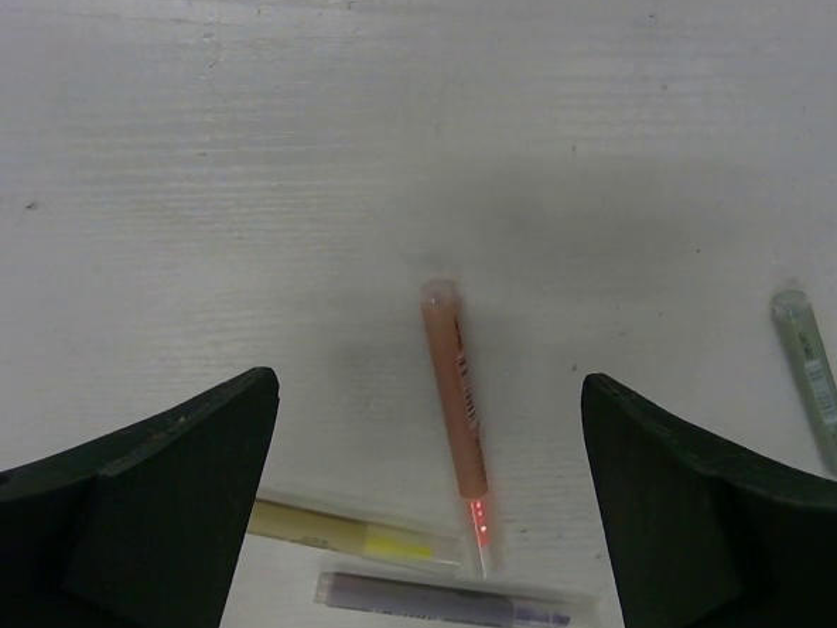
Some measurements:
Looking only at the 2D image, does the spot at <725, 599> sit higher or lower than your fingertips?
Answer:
Lower.
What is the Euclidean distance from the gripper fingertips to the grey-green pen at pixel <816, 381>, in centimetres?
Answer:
~14.4 cm.
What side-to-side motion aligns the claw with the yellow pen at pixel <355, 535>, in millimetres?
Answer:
29 mm left.
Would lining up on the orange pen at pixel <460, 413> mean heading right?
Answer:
Yes.
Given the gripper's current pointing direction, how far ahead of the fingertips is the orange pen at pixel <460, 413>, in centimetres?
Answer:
~1.5 cm.
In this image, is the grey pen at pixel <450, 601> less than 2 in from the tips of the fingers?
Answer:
No.
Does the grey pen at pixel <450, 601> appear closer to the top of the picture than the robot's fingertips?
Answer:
No.
